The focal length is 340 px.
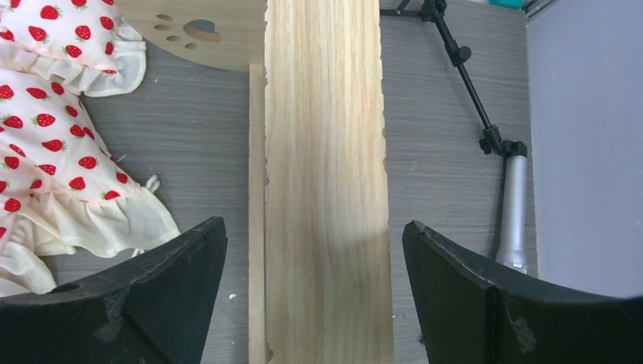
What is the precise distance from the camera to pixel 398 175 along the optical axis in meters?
0.55

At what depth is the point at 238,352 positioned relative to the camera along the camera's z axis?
463 mm

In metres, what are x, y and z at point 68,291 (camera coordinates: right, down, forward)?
(-0.055, 0.024, 0.073)

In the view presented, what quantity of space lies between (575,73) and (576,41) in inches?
2.24

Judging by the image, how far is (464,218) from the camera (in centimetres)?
56.4

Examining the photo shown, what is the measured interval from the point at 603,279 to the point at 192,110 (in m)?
0.67

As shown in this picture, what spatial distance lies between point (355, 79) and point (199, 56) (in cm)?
38.9

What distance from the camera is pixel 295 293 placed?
0.13 meters

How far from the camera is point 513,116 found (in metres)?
0.61

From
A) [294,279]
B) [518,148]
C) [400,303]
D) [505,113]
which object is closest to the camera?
[294,279]

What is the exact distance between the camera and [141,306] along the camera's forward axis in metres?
0.08

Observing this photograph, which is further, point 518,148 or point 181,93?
point 518,148

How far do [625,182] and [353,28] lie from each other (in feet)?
1.85

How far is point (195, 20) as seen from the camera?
38.1cm

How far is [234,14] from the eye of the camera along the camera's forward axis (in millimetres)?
370

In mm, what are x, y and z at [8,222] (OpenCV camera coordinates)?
(-342, 44, 368)

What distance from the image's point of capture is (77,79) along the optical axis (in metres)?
0.43

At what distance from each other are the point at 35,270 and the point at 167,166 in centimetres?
19.2

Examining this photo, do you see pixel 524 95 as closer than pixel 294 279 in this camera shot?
No

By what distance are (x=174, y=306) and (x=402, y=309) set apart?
485mm

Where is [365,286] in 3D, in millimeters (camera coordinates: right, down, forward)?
(17, 41, 133)

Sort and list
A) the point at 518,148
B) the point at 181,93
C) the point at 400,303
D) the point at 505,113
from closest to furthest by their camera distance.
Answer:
the point at 181,93, the point at 400,303, the point at 518,148, the point at 505,113
